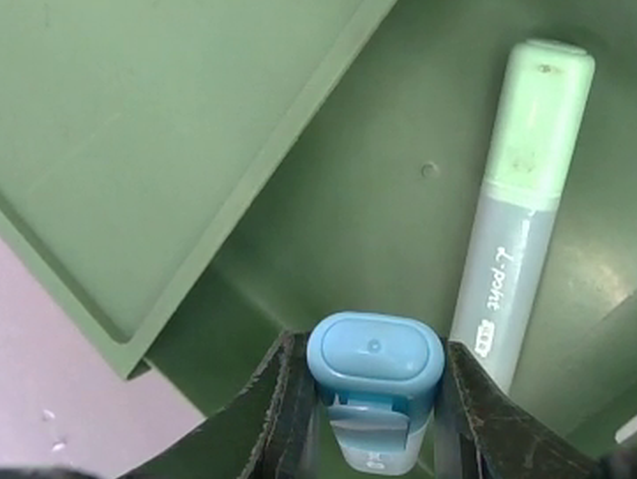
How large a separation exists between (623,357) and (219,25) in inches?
6.15

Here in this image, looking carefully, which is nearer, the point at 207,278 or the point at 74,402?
the point at 207,278

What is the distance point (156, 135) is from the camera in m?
0.193

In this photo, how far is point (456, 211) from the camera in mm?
230

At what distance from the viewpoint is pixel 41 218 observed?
0.738 ft

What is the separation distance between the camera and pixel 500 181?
0.659ft

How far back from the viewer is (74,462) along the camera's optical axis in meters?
0.333

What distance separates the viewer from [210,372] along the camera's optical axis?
237mm

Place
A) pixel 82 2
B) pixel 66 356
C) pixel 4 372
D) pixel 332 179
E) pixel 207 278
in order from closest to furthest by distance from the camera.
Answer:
pixel 82 2 < pixel 332 179 < pixel 207 278 < pixel 4 372 < pixel 66 356

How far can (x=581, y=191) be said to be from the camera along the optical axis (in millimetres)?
208

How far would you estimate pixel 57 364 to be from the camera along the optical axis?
35.6cm

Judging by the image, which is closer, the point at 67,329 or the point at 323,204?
the point at 323,204

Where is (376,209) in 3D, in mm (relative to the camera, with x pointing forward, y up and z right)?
(245, 11, 21)

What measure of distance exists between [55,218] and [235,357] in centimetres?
7.5

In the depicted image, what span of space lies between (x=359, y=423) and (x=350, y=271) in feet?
0.425

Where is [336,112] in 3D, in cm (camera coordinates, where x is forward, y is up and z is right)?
(24.5, 4.4, 0.7)

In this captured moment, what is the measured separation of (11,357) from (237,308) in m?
0.142

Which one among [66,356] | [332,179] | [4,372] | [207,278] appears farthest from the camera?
[66,356]

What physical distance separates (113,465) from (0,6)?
0.724ft

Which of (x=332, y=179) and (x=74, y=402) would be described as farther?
(x=74, y=402)

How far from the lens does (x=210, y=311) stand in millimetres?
259

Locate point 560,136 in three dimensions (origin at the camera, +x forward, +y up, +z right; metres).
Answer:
(0.192, 0.029, 0.069)

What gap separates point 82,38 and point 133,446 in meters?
0.225
